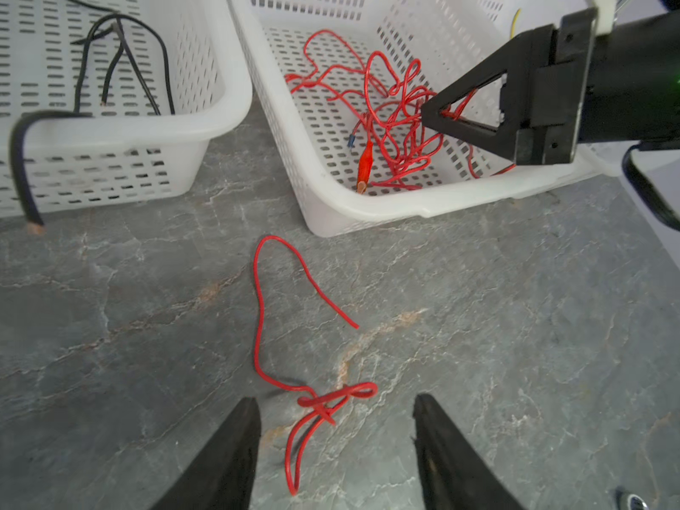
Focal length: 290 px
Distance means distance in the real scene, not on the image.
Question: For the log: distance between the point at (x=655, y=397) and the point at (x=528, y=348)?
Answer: Close to 0.180 m.

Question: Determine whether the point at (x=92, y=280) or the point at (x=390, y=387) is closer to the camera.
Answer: The point at (x=92, y=280), I think.

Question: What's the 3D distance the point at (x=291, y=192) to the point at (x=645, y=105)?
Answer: roughly 0.228 m

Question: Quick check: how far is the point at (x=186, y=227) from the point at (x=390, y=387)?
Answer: I'd say 0.196 m.

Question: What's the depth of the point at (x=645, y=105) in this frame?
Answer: The depth is 0.142 m.

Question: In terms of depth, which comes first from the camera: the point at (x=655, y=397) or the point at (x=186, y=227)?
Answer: Should be the point at (x=186, y=227).

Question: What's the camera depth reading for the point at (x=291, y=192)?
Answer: Close to 0.263 m.

